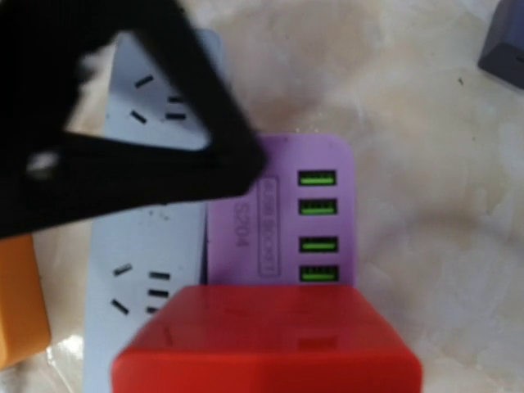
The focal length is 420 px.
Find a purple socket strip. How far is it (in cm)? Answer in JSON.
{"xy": [286, 233], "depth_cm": 13.2}
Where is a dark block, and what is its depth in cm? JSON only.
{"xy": [501, 60], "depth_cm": 15.4}
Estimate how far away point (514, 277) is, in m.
0.160
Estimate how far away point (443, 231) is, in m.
0.164
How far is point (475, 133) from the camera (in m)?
0.166
